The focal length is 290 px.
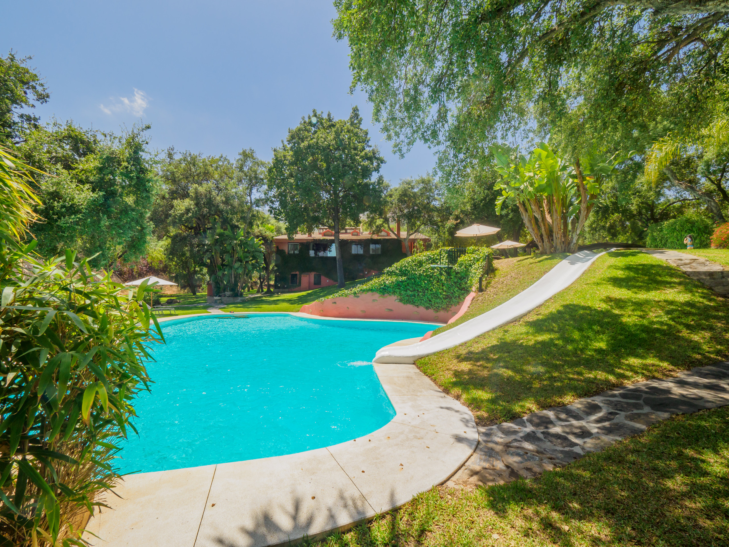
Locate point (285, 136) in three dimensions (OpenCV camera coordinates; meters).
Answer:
(-7.90, -13.73, 28.66)

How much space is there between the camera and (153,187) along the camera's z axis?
61.9ft

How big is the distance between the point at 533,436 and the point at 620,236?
36840 millimetres

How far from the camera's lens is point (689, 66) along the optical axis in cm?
810

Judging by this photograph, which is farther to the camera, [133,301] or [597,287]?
[597,287]

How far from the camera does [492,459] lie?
3.68 meters

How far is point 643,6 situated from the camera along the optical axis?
5457mm

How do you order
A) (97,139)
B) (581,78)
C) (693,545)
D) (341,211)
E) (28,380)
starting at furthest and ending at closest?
(341,211) > (97,139) > (581,78) > (693,545) > (28,380)

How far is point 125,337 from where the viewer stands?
7.09 ft

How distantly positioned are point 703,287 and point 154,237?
3665 centimetres

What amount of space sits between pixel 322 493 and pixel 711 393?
599cm

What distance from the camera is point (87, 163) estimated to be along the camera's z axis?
650 inches

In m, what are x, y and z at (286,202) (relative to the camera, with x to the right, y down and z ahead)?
(-7.46, -6.83, 27.45)

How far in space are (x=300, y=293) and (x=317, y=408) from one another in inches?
898

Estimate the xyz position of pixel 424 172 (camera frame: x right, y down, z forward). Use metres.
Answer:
(6.63, -11.20, 31.73)

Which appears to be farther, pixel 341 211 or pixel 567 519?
pixel 341 211

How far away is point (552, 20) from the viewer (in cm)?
728

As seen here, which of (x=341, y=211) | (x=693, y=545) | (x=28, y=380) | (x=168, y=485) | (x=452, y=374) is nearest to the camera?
(x=28, y=380)

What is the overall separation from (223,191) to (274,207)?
15.9 feet

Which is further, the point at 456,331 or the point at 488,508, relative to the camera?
the point at 456,331

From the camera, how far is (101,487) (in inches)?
96.3

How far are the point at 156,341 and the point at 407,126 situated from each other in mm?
8208

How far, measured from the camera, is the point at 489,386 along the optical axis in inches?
231
